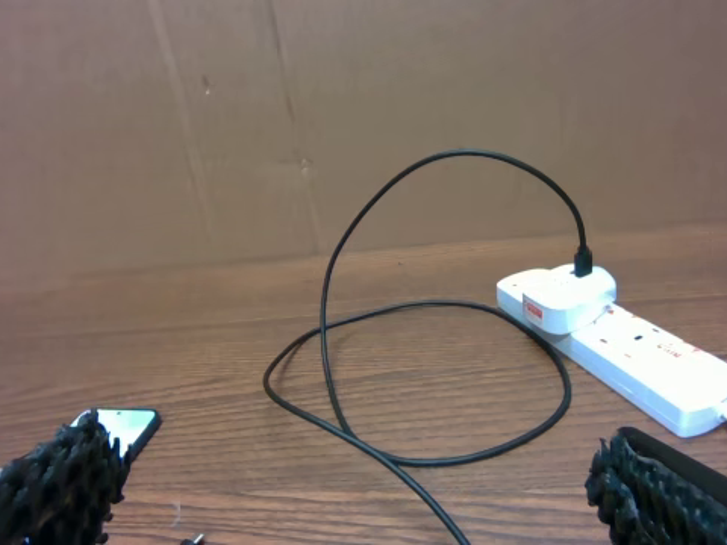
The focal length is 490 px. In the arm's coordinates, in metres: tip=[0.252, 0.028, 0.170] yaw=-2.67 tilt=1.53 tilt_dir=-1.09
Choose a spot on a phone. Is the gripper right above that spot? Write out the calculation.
Phone: at (129, 424)
Where the gripper would land: below the picture
Gap right in the picture ≈ -0.218 m
Gap up in the picture ≈ 0.218 m
Picture right, in the arm's axes = (cos(yaw), sin(yaw)) = (cos(-2.67), sin(-2.67)) = (-0.891, -0.454)
Picture up, in the arm's axes = (-sin(yaw), cos(yaw)) = (0.454, -0.891)
Move = gap right · picture right + gap up · picture up = -0.218 · (-0.891, -0.454) + 0.218 · (0.454, -0.891) = (0.293, -0.095) m
Goal = tip + move = (0.252, 0.028) + (0.293, -0.095) = (0.545, -0.067) m
Length of the move = √(0.293² + (-0.095)²) = 0.308 m
Lined up (within 0.02 m)? 0.308 ≥ 0.02, so no
